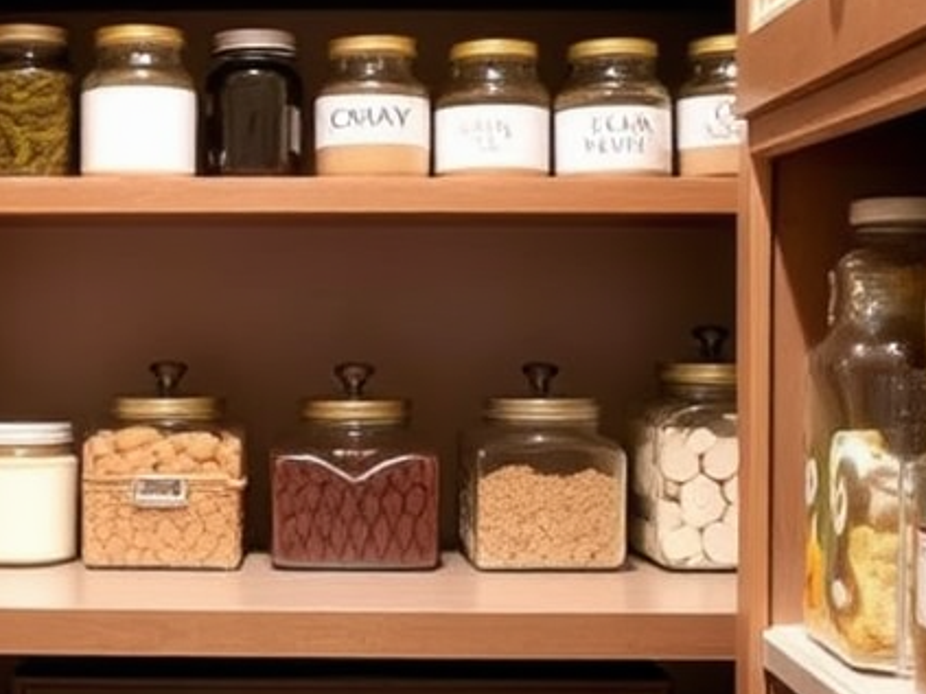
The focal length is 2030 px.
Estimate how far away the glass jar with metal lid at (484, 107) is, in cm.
179.9
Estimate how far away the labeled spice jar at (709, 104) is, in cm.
178.7
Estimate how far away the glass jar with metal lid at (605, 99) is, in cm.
180.3
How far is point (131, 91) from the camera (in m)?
1.819
